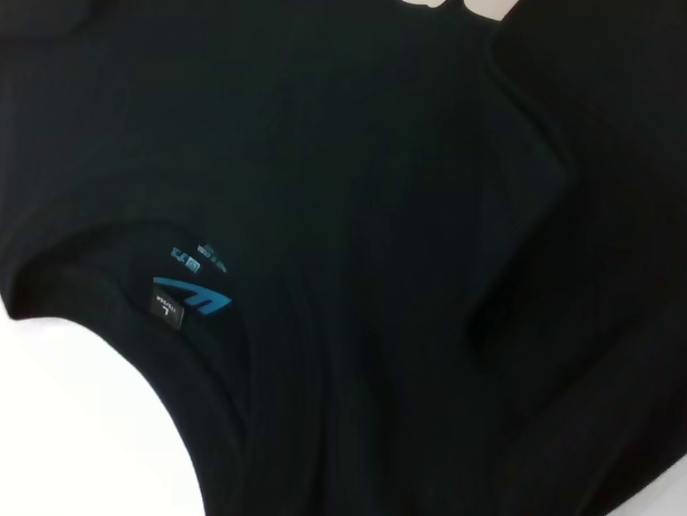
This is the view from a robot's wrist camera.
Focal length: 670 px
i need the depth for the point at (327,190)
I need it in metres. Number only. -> 0.255
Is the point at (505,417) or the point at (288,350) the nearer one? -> point at (505,417)
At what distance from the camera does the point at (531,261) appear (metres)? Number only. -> 0.209
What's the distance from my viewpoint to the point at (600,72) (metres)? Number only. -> 0.211
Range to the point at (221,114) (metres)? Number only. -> 0.289
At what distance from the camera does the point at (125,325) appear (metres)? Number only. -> 0.286
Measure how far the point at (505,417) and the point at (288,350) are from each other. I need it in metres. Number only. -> 0.082
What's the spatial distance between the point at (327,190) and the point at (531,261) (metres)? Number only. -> 0.083
